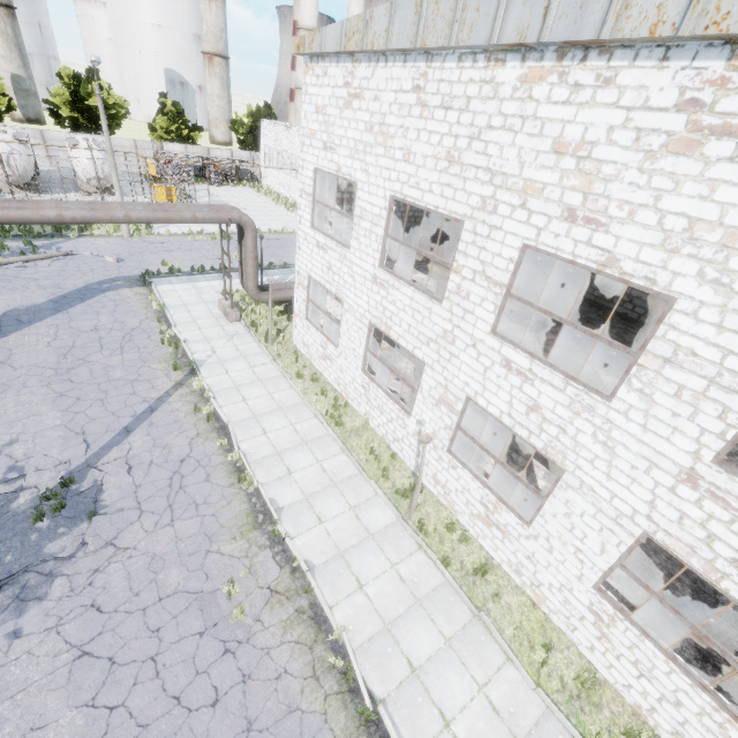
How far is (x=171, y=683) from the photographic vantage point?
7105 mm

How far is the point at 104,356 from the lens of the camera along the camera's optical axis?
49.5 feet

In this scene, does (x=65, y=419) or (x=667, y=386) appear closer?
(x=667, y=386)

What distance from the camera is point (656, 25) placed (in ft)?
16.6

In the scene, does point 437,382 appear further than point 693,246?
Yes

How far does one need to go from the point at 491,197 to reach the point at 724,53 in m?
3.73

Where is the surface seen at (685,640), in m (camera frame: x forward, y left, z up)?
(8.79, -7.54, -6.47)

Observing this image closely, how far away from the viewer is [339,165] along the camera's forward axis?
39.4 feet

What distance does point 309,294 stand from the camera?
1598 centimetres

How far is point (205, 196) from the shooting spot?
41750mm

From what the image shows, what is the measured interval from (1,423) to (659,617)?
63.6 feet

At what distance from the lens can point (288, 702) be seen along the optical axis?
7121 mm

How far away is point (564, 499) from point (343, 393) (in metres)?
9.11

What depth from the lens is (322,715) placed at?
7.04m

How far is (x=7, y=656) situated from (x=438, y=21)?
15.3 meters

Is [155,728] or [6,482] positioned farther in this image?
[6,482]

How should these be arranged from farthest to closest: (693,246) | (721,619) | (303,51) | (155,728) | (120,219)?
(120,219)
(303,51)
(721,619)
(155,728)
(693,246)

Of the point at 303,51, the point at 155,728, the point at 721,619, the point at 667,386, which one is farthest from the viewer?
the point at 303,51

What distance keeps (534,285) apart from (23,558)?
18.7 metres

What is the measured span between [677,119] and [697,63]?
633mm

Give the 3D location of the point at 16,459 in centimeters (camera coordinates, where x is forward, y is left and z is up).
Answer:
(1061, 1013, -260)

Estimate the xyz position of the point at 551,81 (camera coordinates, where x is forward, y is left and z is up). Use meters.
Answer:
(6.51, -3.22, 5.07)

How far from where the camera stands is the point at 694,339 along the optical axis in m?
5.70
